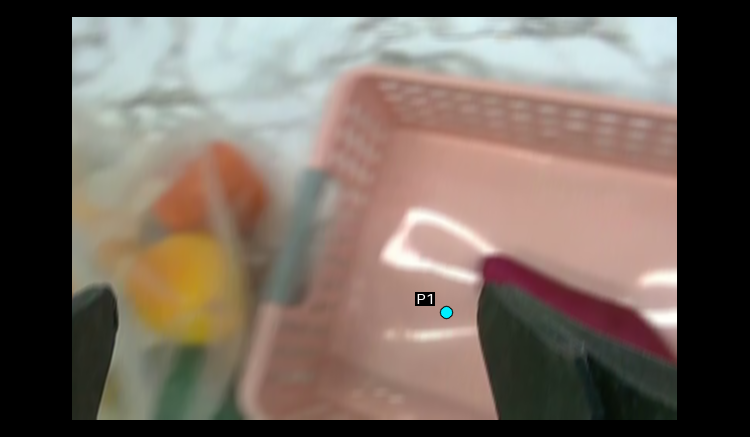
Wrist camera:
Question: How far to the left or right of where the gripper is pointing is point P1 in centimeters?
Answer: Right by 8.5 centimeters

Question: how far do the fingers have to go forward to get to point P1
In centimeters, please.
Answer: ~11.8 centimeters

